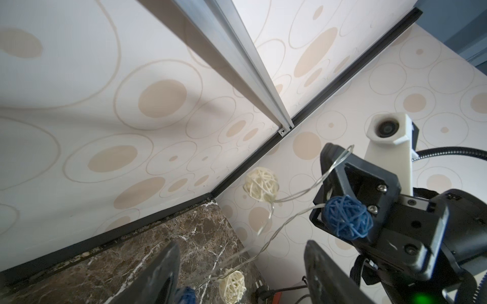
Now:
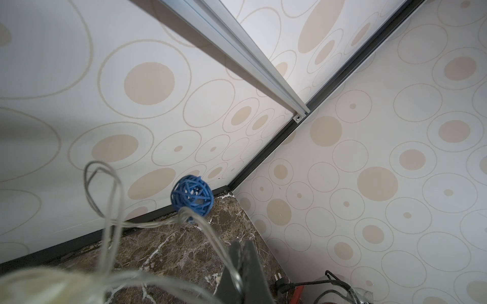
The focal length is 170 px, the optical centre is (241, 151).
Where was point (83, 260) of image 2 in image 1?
[59, 279]
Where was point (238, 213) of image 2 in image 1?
[221, 221]
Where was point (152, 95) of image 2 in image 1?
[162, 109]
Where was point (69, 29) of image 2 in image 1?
[102, 46]
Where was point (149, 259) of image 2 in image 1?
[133, 273]
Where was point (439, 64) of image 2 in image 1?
[399, 97]
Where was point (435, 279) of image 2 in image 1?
hidden
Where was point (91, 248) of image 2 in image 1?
[67, 264]
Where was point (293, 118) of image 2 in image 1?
[278, 132]
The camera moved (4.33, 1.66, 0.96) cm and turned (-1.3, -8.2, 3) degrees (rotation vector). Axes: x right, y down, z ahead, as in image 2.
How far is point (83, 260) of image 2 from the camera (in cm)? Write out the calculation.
In image 1: (59, 279)
Lens distortion: small, but non-square pixels can throw off triangulation
Estimated depth ~ 30.4 cm
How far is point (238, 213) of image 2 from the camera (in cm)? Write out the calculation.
In image 1: (221, 221)
Lens distortion: small, but non-square pixels can throw off triangulation
Estimated depth ~ 67.4 cm
